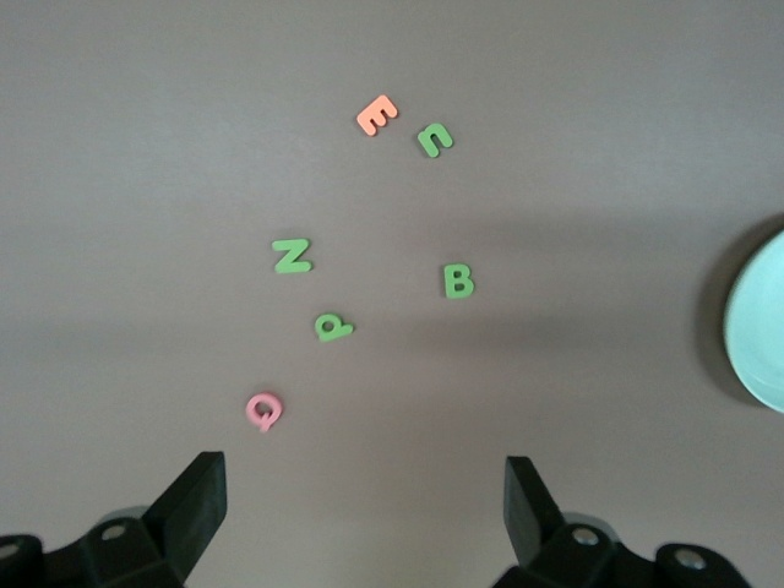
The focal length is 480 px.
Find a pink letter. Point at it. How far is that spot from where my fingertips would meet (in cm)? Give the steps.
Where the fingertips would meet: pixel (365, 478), depth ≈ 16.4 cm
Pink letter: pixel (382, 107), depth ≈ 39.9 cm
Forward = object depth - fingertip depth = 39.9 - 16.4 = 23.5 cm
Right of the fingertips ≈ -0.1 cm
Down from the fingertips ≈ -22.4 cm
Straight-line distance = √(forward² + right² + down²) = √(23.5² + (-0.1)² + (-22.4)²) = 32.5 cm
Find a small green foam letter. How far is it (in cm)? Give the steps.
Pixel: (458, 284)
Edges: (457, 263), (460, 297)
Span in the image = √((460 - 457)² + (297 - 263)²) = 34 px
True span ≈ 3.1 cm
Depth = focal length × true span / span in the image = 480 × 3.1 / 34 = 43.8 cm
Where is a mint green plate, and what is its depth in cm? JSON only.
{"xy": [755, 305], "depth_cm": 44.3}
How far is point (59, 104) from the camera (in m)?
0.400
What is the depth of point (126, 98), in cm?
40.0
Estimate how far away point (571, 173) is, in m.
0.421
